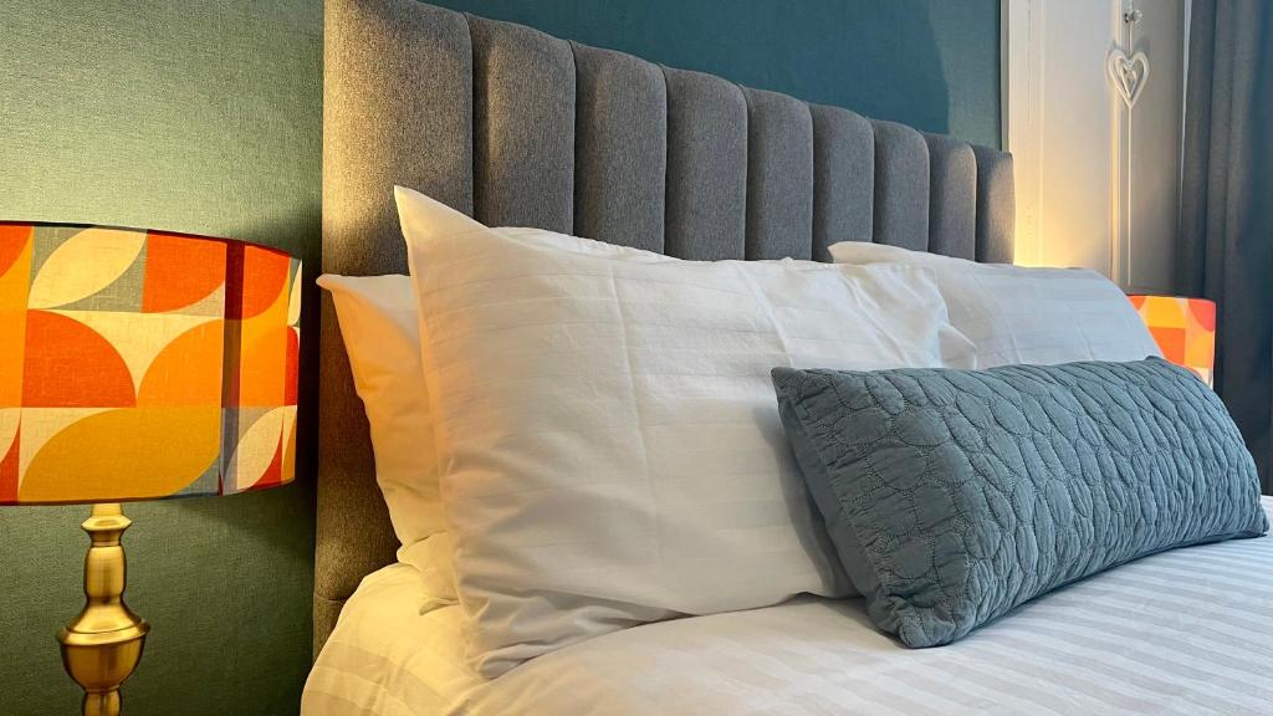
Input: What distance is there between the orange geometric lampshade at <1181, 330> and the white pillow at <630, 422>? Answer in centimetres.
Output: 160 centimetres
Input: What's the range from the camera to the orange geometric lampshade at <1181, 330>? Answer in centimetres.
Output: 248 centimetres
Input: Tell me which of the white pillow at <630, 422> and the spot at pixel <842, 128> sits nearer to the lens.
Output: The white pillow at <630, 422>
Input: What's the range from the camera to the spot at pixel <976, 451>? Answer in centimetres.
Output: 130 centimetres
